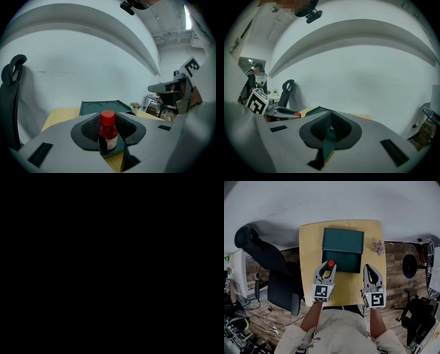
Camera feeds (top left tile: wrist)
- How far back from the box near (101, 107) is pixel (121, 101) along the optical axis?
- ~12.6 inches
- How far back from pixel (112, 113) is pixel (119, 41) along the optical axis?
- ~13.9 inches
- How far back from pixel (92, 64) is pixel (121, 64) along the optical axis?
- ~5.8 inches
- How far back from pixel (123, 111) is pixel (120, 82) along the optical axis?
- ~11.6 inches
- How far apart are pixel (120, 82) and the box near (101, 107) in real space, point to point?
- ~13.9 inches
